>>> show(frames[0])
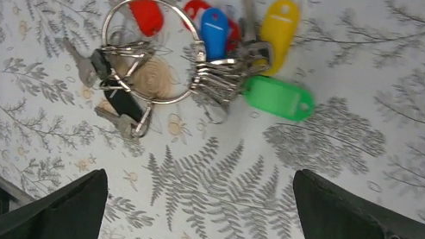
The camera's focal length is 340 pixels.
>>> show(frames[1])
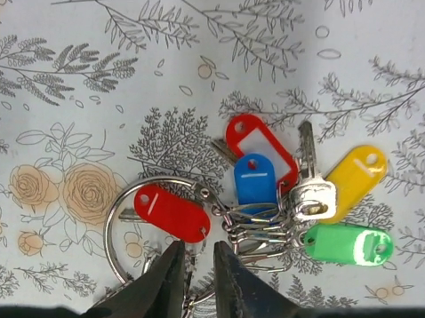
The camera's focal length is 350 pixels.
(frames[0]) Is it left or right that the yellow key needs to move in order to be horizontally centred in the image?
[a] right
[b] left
[b]
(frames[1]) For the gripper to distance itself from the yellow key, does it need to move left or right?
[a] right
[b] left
[b]
